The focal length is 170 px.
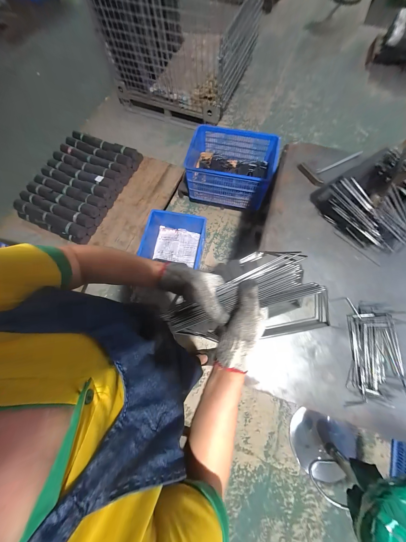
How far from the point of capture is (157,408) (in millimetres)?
220

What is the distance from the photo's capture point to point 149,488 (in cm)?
16.1

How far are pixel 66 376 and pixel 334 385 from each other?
2.126 ft

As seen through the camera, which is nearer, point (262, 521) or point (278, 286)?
point (278, 286)

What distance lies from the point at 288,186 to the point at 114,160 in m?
1.420

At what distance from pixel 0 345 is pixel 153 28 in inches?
88.78

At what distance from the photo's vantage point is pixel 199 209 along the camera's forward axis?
151.4 centimetres

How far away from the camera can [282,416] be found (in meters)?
1.036

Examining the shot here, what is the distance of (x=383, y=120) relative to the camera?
62.05 inches

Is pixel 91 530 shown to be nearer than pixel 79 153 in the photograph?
Yes

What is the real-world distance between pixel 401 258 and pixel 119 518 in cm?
89.8

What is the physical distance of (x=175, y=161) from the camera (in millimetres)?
1577

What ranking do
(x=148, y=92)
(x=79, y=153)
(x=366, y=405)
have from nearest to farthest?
(x=366, y=405) → (x=79, y=153) → (x=148, y=92)

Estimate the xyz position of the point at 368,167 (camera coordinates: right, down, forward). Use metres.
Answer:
(0.571, -0.357, 0.595)

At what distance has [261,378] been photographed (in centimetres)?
52.1

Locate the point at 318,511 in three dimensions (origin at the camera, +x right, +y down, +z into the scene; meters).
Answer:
(0.606, 1.259, 0.904)

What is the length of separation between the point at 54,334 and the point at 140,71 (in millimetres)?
2456

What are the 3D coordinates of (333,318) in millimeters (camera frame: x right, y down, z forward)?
(406, 148, 536)

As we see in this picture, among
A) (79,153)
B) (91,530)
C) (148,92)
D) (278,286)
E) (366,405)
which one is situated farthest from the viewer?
(148,92)

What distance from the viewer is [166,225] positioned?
142.7cm

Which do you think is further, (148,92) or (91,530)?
(148,92)

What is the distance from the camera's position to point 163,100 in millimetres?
1754

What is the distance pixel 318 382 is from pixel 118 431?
55.6cm
